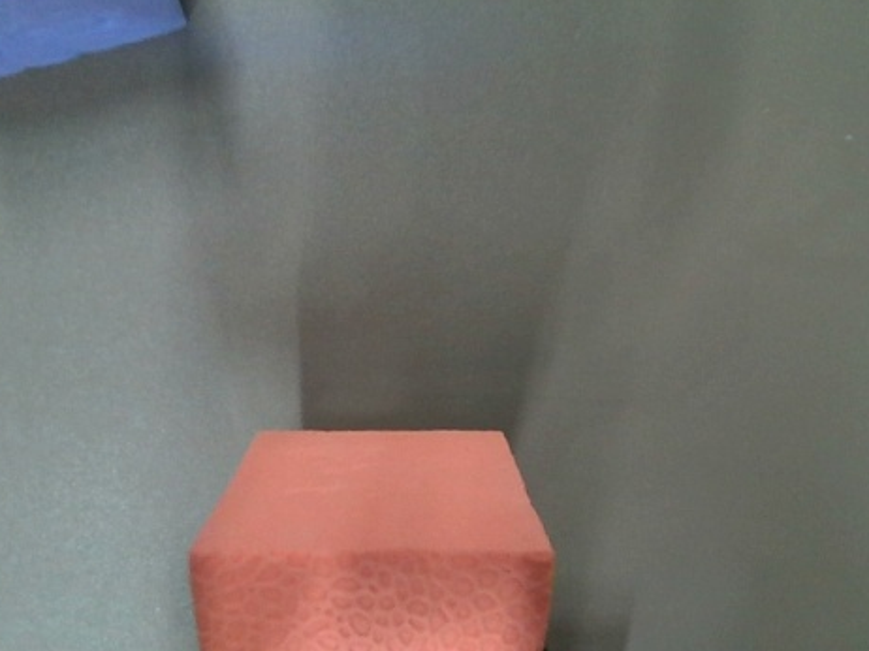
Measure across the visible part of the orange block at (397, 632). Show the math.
Real size ≈ 5.7 cm
Endpoints: (200, 632), (544, 632)
Size in the image = 544 - 200 = 344 px
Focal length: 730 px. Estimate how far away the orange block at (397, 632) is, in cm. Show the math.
Depth = focal length * real size / size in the image = 730 * 5.7 / 344 = 12.1 cm
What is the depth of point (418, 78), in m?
0.19
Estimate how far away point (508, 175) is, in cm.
20.0
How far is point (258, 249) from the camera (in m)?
0.19
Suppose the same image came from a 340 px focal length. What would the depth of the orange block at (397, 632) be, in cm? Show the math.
Depth = focal length * real size / size in the image = 340 * 5.7 / 344 = 5.6 cm
